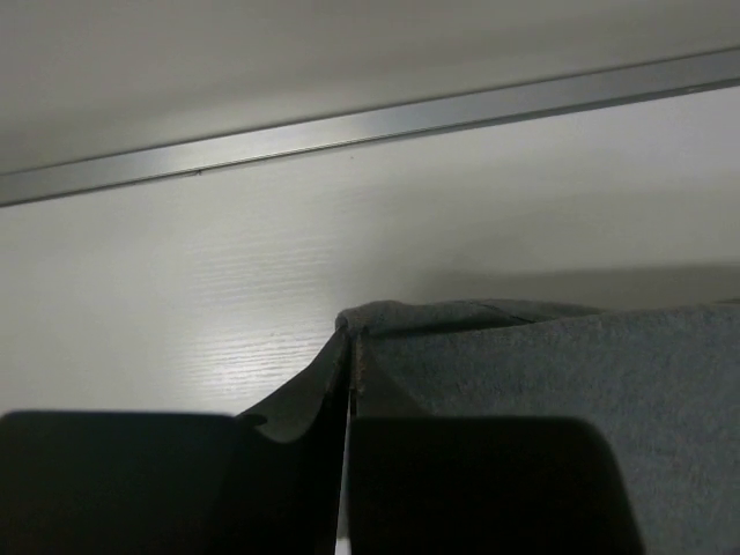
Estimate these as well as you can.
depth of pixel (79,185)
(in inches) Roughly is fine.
It's roughly 13 inches from the lens.
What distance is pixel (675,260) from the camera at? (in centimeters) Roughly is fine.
About 32 centimeters.
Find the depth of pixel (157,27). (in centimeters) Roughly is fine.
The depth is 32 centimeters.
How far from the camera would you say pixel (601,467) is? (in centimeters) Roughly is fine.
3 centimeters from the camera.
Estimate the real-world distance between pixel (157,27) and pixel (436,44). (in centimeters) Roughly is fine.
It comes to 20 centimeters.
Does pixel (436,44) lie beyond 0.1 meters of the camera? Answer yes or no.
yes
